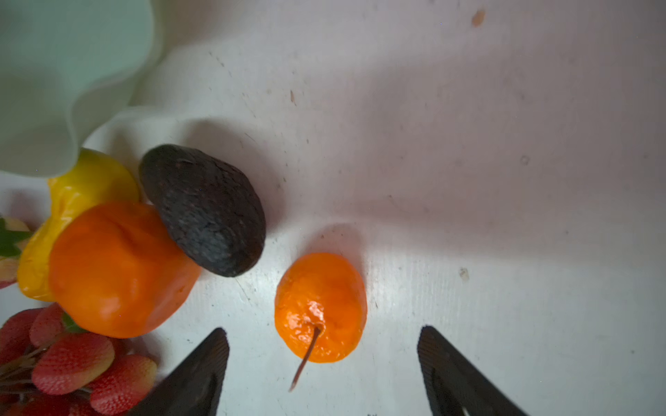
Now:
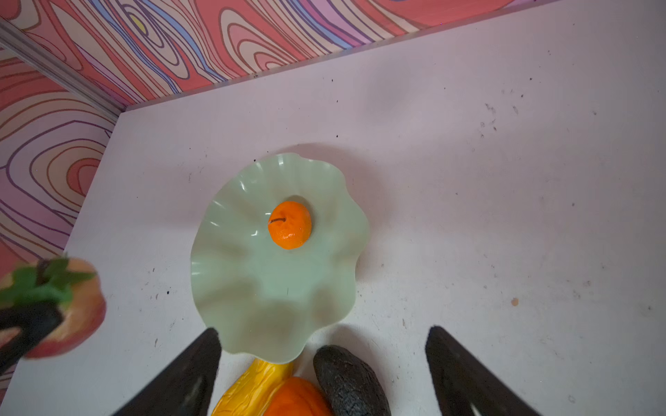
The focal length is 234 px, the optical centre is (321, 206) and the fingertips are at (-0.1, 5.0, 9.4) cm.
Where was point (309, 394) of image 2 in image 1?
[132, 216]
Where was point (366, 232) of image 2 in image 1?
out of view
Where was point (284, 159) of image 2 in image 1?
out of view
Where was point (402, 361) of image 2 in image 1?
[290, 156]
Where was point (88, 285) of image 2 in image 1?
out of view
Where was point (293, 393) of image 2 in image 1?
[94, 218]
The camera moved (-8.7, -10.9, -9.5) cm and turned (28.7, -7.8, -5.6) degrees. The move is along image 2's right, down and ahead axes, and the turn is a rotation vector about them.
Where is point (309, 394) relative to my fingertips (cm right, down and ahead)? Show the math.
Match in image 1: (132, 216)
Lens distortion: small
Corrected for the turn = (132, 216) rotated by (-28.7, 7.8, 5.6) degrees = (154, 320)
Shift in x = 154 - 309 = -155 px
Pixels from centre = 154 - 321 = -167 px
Depth = (focal length × move right - pixels from centre × move ahead) / shift = (234 × (-8.7) - (-167) × (-9.5)) / (-155) = (-2035.8 - 1586.5) / (-155) = -3622.3 / (-155) = 23.4 cm
Right of the camera ≈ -1.2 cm
Down from the camera ≈ 17.7 cm
Offset = (right, down, depth) - fingertips = (-1.2, 17.7, 23.4) - (-0.1, 5.0, 9.4) = (-1.1, 12.7, 14.0) cm
Between the fingers? no
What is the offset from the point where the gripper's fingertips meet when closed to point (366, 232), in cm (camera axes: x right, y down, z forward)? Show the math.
Match in image 1: out of view, so can't triangulate
Depth by eye ≈ 24.9 cm
Right of the camera ≈ 4.8 cm
Down from the camera ≈ 2.6 cm
Offset = (right, down, depth) - fingertips = (4.8, 2.6, 24.9) - (-0.1, 5.0, 9.4) = (4.9, -2.4, 15.5) cm
Between the fingers? no
